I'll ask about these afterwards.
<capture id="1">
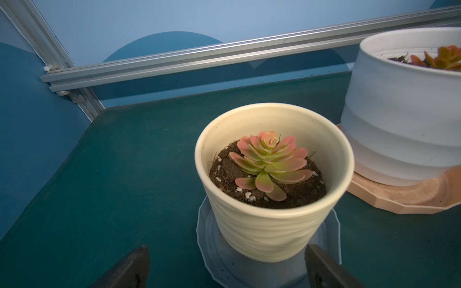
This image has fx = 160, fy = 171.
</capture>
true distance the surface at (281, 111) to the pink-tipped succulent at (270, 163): 4.8 cm
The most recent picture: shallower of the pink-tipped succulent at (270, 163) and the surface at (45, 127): The pink-tipped succulent at (270, 163)
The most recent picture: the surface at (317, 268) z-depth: 7.5 cm
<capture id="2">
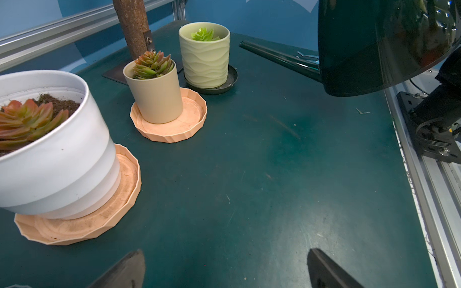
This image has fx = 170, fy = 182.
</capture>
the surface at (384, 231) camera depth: 22.6 cm
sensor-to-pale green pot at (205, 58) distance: 34.5 cm
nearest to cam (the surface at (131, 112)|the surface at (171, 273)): The surface at (171, 273)
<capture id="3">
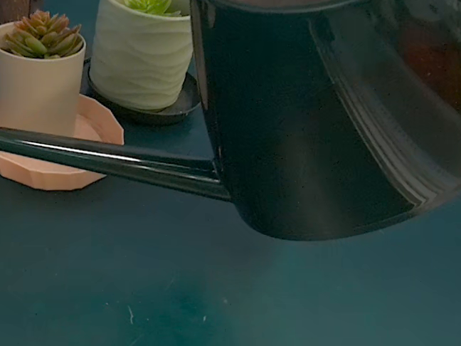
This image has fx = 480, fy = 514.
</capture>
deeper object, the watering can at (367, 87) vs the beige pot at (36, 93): The beige pot
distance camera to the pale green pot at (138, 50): 47.2 cm
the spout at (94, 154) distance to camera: 28.8 cm
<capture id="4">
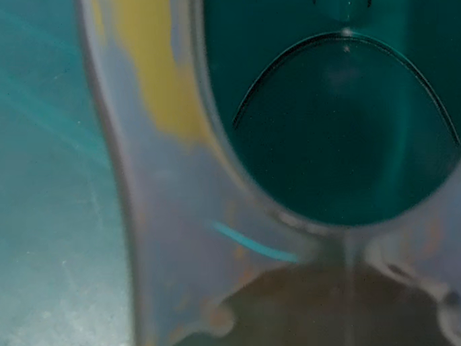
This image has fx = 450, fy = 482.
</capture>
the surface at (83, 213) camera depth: 21.5 cm
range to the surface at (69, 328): 19.6 cm
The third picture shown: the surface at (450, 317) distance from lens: 42.5 cm
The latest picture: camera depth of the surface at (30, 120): 23.7 cm
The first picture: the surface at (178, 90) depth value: 42.1 cm
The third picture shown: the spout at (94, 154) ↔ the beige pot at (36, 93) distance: 12.4 cm
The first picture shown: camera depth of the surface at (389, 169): 15.7 cm
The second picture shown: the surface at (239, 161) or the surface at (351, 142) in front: The surface at (239, 161)
